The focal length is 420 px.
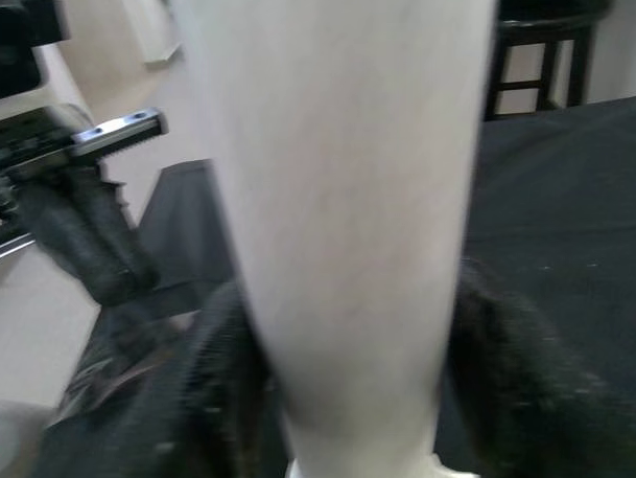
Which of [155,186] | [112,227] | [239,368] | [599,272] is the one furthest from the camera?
[155,186]

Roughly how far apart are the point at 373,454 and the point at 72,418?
0.237 meters

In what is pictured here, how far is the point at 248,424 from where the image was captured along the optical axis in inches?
2.54

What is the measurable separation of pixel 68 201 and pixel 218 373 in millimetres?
159

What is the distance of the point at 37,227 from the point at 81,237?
0.018 metres

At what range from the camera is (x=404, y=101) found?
0.169 feet

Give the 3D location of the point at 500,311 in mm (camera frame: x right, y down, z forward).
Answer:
(29, 11, 67)

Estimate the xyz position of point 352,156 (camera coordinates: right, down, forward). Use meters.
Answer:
(0.004, -0.010, 0.052)

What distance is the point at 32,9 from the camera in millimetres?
163

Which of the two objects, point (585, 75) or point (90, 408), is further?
point (585, 75)

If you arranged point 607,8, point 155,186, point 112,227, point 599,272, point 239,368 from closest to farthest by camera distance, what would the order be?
point 239,368 < point 112,227 < point 599,272 < point 155,186 < point 607,8

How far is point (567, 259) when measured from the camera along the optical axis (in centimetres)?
30.7

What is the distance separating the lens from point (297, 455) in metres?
0.092

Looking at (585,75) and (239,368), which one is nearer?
(239,368)

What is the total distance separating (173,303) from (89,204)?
14.5cm

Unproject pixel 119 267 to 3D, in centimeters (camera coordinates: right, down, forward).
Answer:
(-8.5, 1.2, 18.2)

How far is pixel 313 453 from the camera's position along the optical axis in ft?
0.277

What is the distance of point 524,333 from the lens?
0.210ft

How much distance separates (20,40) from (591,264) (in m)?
0.351

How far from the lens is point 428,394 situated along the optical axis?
0.254ft

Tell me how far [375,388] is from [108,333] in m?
0.278

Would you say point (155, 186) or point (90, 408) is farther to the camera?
point (155, 186)

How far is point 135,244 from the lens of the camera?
192 mm
